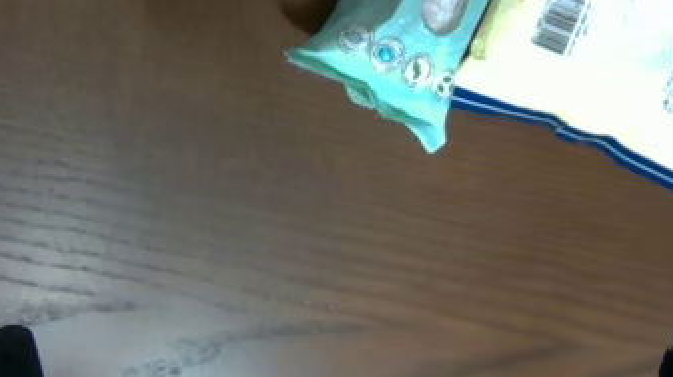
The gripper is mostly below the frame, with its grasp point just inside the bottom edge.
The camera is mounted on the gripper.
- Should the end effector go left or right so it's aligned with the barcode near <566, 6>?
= right
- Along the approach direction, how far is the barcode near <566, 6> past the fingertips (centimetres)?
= 19.4
